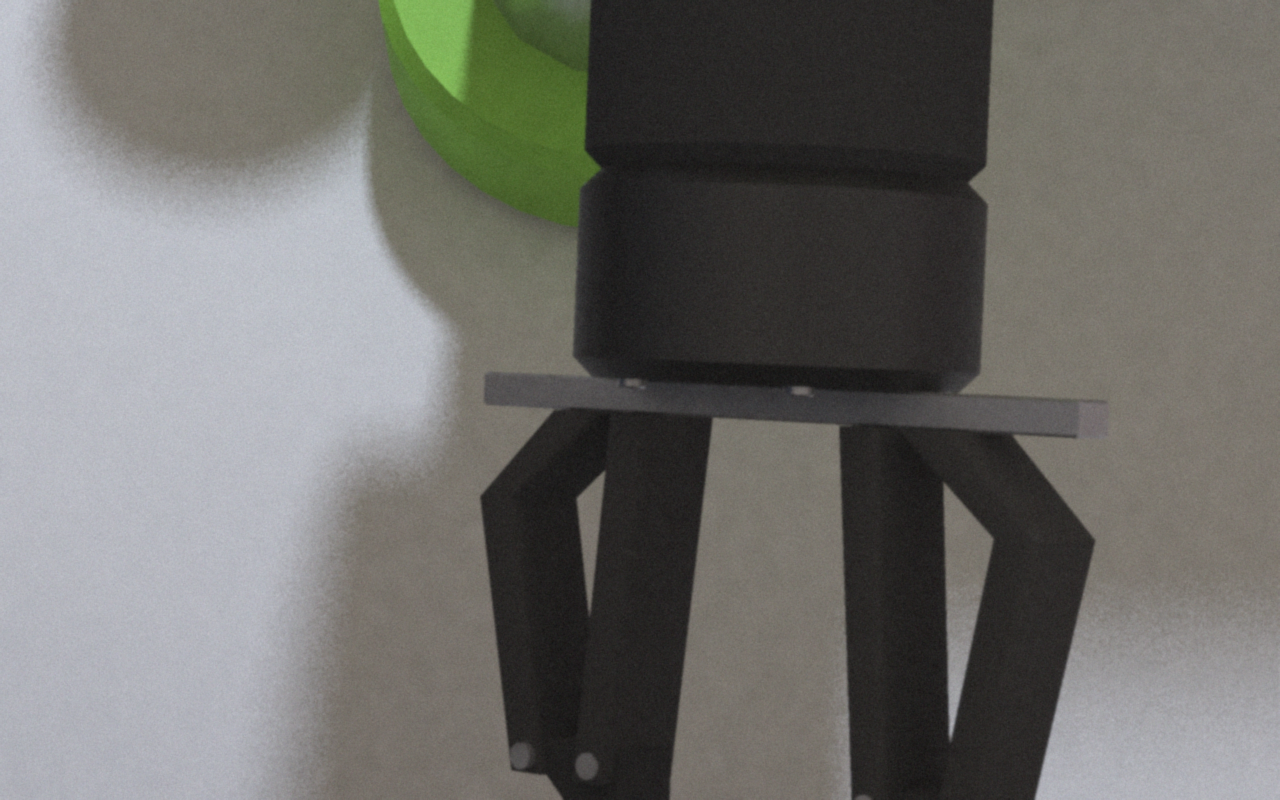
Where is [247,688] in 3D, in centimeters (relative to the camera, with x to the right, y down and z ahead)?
(-9.6, 7.0, 71.2)

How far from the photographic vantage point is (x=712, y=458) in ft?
2.416

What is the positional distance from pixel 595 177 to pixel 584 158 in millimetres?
259

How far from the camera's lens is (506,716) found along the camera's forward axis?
1.677 ft

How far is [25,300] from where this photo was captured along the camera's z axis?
760 mm

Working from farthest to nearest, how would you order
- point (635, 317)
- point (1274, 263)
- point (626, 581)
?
point (1274, 263) → point (626, 581) → point (635, 317)

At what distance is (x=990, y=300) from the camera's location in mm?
755

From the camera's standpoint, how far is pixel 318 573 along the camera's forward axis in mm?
725

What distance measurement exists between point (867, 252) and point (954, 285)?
0.063 feet

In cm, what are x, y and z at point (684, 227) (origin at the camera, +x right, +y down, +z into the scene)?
(0.7, -2.7, 45.7)

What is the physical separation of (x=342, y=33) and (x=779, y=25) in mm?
359

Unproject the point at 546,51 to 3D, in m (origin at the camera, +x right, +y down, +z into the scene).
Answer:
(-0.024, -0.089, 0.747)

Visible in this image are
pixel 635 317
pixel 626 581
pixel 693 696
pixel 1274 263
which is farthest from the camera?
pixel 1274 263

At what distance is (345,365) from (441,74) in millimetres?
79

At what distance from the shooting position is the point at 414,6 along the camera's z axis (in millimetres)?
756

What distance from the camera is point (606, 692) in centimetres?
49.6

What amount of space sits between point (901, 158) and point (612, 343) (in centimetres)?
5.5

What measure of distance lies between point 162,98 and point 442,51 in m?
0.086

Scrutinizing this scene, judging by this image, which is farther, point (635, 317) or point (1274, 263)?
point (1274, 263)

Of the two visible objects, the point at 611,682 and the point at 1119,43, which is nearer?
the point at 611,682

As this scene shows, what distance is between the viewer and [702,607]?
2.358ft

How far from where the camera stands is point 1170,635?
71.3 cm
